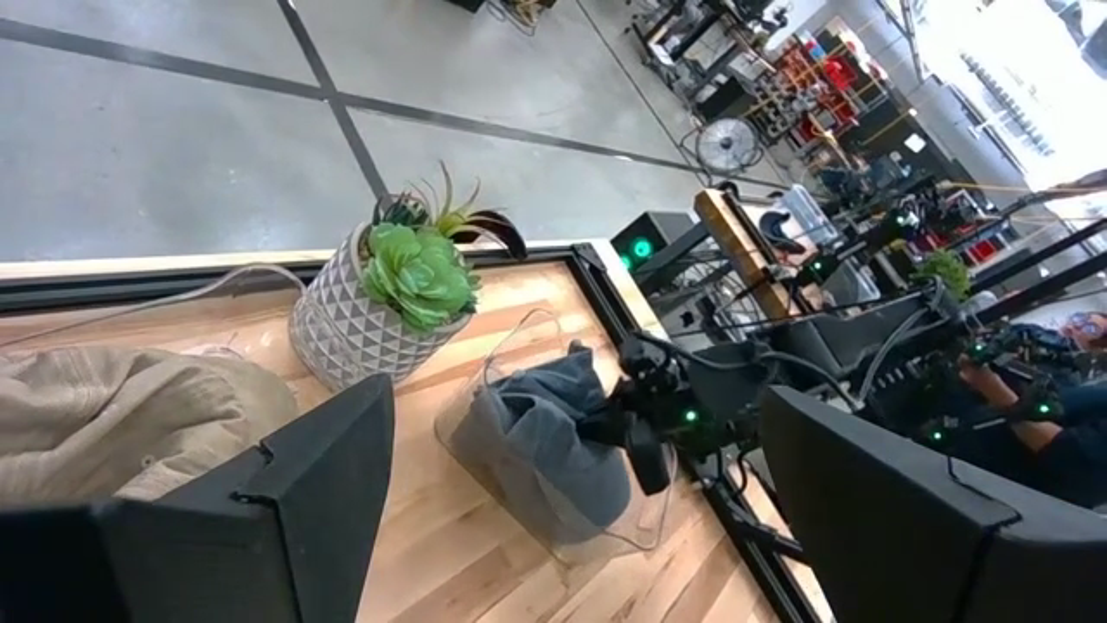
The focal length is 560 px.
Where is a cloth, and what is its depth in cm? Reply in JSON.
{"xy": [559, 475], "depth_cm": 57.3}
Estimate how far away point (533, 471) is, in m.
0.561
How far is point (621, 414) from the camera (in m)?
0.578
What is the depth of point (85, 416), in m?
0.314
